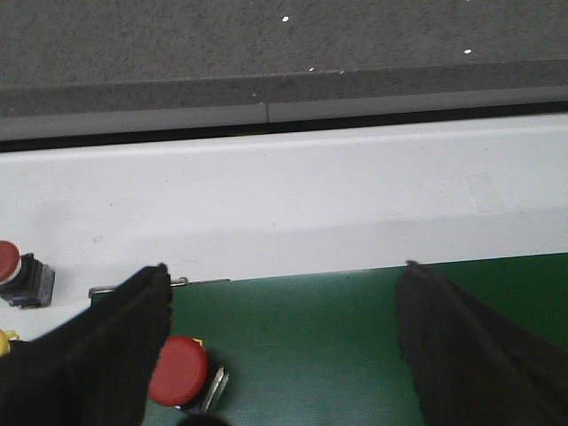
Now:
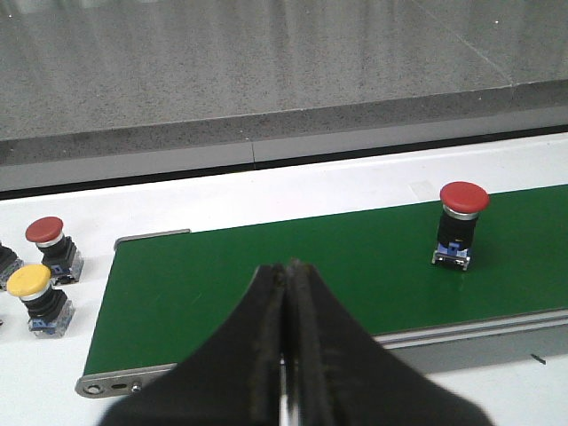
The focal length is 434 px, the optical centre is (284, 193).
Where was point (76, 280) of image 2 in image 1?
[47, 303]
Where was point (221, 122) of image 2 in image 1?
[227, 84]
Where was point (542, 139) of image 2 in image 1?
out of view
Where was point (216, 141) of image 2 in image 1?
[219, 104]
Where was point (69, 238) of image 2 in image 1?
[31, 256]
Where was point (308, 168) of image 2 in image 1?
[337, 136]
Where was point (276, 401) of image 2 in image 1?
on the gripper
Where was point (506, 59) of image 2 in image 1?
out of view
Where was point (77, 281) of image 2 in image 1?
[49, 305]
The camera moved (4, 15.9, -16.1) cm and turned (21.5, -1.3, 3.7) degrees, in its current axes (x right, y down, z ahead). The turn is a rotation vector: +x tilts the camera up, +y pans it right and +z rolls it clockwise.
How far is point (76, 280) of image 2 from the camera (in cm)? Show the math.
Same point in image 1: (47, 303)
Lens distortion: small
Corrected for the turn = (47, 303) rotated by (-21.5, 1.3, -3.7) degrees = (29, 521)
Disparity in y = 521 − 280 = 241 px
Pixels from centre = 521 − 193 = 328 px
Depth = (focal length × move down − pixels from centre × move ahead) / disparity = (434 × 15.9 − 328 × (-16.1)) / 241 = (6900.6 − (-5280.8)) / 241 = 12181.4 / 241 = 50.5 cm
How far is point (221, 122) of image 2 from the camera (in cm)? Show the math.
Same point in image 1: (227, 84)
Lens distortion: small
Corrected for the turn = (227, 84) rotated by (-21.5, 1.3, -3.7) degrees = (237, 253)
Disparity in y = 253 − 122 = 131 px
Pixels from centre = 253 − 193 = 60 px
Depth = (focal length × move down − pixels from centre × move ahead) / disparity = (434 × 15.9 − 60 × (-16.1)) / 131 = (6900.6 − (-966)) / 131 = 7866.6 / 131 = 60.1 cm
